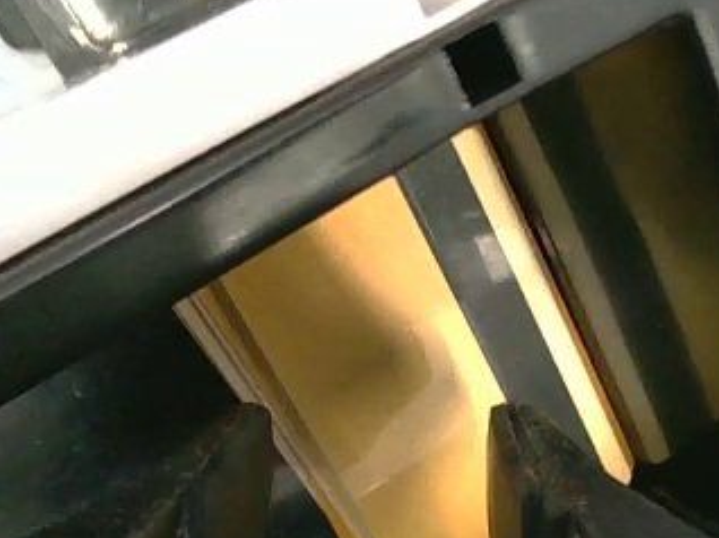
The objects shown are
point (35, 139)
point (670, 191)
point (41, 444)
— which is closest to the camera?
point (35, 139)

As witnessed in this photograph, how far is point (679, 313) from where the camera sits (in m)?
0.133

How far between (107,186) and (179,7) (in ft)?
0.236

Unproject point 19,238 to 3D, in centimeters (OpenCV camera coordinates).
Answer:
(-3.1, -0.3, 8.3)

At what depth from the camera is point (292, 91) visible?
88mm

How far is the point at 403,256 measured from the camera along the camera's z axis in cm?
16.0

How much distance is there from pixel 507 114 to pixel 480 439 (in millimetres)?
62

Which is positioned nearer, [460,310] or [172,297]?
[172,297]

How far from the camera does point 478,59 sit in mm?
91

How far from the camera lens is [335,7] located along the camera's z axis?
8.8cm

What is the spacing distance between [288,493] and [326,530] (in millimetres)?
11

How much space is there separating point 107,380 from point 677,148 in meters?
0.104

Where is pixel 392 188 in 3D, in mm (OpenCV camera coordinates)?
(6, -14, 157)

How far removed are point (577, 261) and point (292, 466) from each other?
0.218 ft

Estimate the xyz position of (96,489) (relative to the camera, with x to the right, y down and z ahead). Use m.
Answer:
(-0.048, 0.040, 0.163)

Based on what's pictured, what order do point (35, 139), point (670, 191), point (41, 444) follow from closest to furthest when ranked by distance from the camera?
point (35, 139) → point (670, 191) → point (41, 444)

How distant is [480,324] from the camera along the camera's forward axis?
0.545 feet

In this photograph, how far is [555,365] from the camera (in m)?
0.171

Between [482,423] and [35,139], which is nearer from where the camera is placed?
[35,139]

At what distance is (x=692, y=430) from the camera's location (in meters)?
0.149

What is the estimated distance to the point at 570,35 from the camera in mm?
93

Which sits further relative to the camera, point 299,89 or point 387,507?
point 387,507

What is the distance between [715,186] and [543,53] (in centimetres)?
3.2
